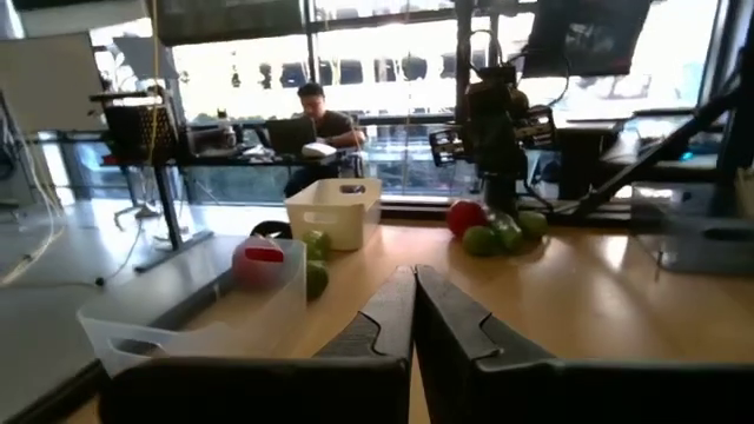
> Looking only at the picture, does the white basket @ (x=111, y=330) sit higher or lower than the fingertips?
lower
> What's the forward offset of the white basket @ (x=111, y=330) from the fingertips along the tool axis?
roughly 6.4in
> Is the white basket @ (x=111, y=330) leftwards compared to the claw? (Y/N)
Y
